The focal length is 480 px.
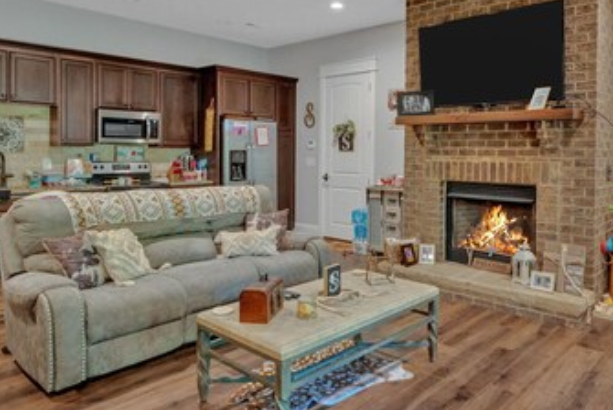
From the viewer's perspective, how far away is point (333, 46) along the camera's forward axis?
6.43m

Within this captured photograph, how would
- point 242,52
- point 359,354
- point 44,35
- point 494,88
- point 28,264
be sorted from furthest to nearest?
point 242,52 > point 44,35 > point 494,88 > point 28,264 > point 359,354

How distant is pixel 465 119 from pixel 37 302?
3220mm

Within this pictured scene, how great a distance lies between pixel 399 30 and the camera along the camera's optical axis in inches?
221

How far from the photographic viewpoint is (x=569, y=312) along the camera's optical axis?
10.9 feet

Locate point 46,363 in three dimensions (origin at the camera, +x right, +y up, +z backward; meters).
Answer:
(-1.25, -0.76, -2.67)

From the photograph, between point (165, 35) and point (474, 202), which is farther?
point (165, 35)

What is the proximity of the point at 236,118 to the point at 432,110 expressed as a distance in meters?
2.91

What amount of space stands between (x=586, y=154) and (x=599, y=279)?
0.99 meters

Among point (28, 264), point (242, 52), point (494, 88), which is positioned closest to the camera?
point (28, 264)

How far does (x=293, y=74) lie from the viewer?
277 inches

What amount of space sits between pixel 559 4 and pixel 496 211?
1874 mm

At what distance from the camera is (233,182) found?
6361mm

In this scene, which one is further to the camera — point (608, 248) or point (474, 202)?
point (474, 202)

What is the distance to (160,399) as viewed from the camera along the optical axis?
265 centimetres

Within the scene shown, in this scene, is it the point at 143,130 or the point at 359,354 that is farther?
the point at 143,130

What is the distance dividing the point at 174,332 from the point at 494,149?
2.89 meters

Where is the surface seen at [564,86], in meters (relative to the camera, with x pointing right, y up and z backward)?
(2.06, 0.94, -3.53)

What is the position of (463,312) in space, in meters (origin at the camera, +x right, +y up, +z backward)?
(1.25, -0.82, -3.74)

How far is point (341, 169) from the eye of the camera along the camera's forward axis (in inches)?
256

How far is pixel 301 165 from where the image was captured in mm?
7116

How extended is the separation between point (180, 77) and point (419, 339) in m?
4.61

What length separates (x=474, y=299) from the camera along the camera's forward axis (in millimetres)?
3883
